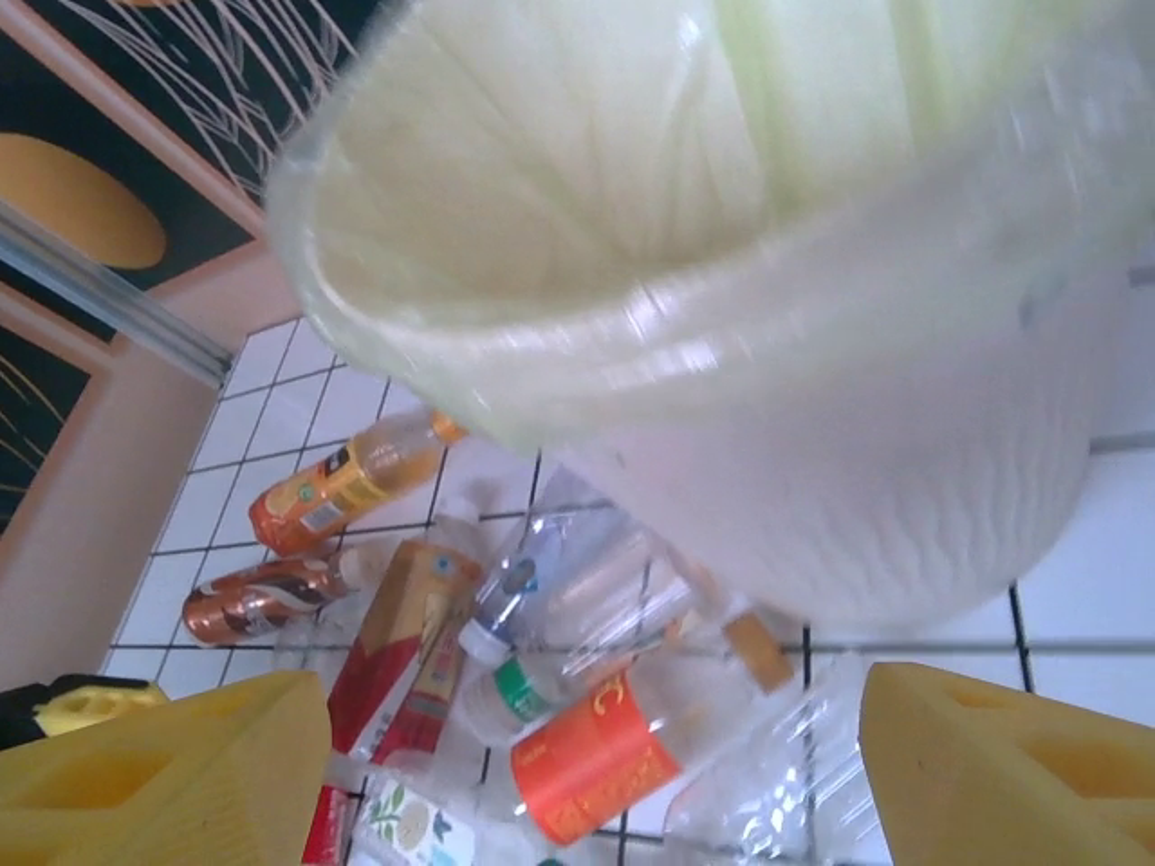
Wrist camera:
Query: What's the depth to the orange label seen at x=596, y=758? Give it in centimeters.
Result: 35.0 centimeters or so.
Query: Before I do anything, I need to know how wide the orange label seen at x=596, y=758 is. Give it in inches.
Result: Looks like 2.8 inches.
